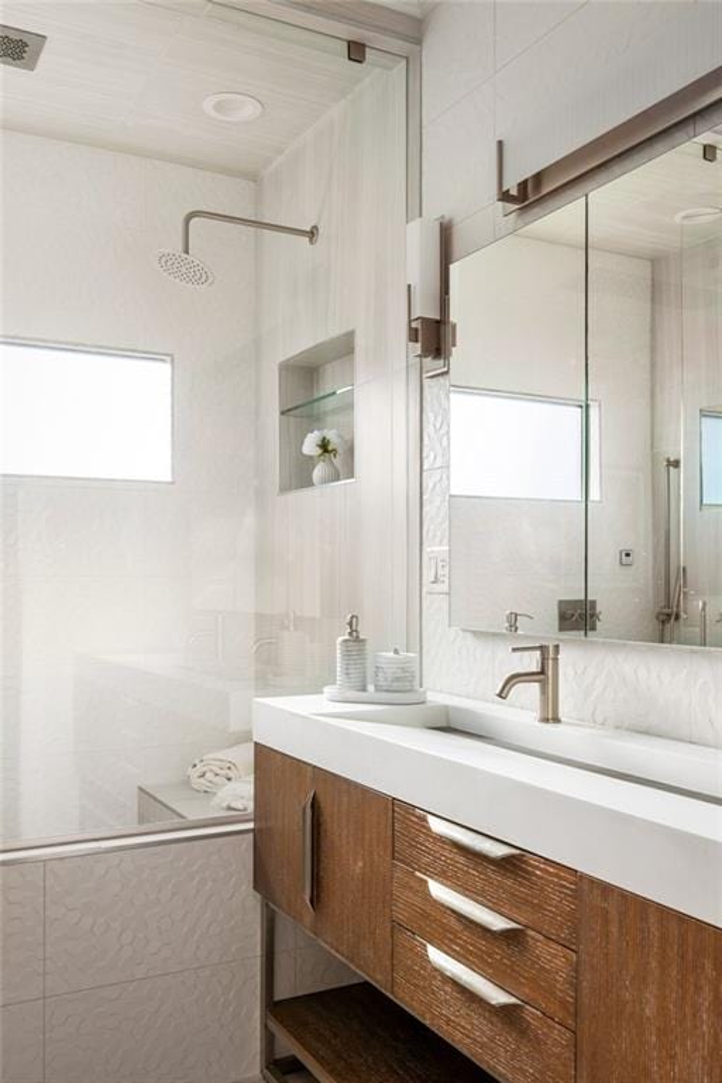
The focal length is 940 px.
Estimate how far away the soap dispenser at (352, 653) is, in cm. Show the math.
Edges: (352, 614), (352, 692)
True size: about 17.9 cm
Size in the image = 692 - 614 = 78 px
Distance from the camera = focal length * true size / size in the image = 940 * 17.9 / 78 = 215.7 cm
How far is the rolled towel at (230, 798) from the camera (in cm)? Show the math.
Edges: (212, 797), (253, 797)
True size: about 9.6 cm
Size in the image = 253 - 212 = 41 px
Distance from the camera = focal length * true size / size in the image = 940 * 9.6 / 41 = 220.1 cm
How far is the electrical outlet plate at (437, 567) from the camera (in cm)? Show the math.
Edges: (437, 546), (437, 594)
True size: about 11.7 cm
Size in the image = 594 - 546 = 48 px
Distance from the camera = focal length * true size / size in the image = 940 * 11.7 / 48 = 229.1 cm
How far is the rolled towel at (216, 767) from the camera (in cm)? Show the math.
Edges: (188, 781), (252, 758)
True size: about 15.9 cm
Size in the image = sqrt((252 - 188)^2 + (781 - 758)^2) = 68 px
Distance from the camera = focal length * true size / size in the image = 940 * 15.9 / 68 = 219.8 cm
